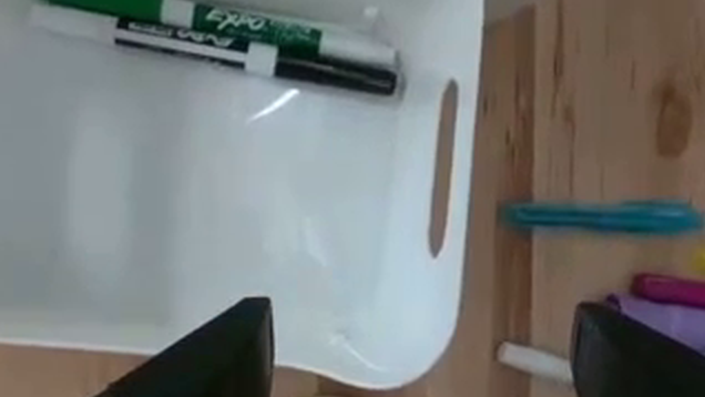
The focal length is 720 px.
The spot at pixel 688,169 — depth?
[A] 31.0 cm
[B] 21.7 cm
[A] 31.0 cm
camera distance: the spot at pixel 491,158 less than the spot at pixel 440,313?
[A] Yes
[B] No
[B] No
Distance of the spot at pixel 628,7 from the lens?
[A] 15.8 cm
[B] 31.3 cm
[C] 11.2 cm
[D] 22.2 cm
[B] 31.3 cm
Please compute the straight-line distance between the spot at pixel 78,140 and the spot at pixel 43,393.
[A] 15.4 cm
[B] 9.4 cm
[B] 9.4 cm
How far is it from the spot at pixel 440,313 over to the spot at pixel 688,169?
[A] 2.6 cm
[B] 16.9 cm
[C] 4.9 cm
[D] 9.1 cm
[B] 16.9 cm
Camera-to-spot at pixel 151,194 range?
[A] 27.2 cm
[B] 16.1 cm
[A] 27.2 cm
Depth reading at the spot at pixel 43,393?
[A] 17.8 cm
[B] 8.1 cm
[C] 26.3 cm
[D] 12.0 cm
[C] 26.3 cm
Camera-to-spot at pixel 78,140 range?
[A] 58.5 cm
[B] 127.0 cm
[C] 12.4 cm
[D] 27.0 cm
[D] 27.0 cm
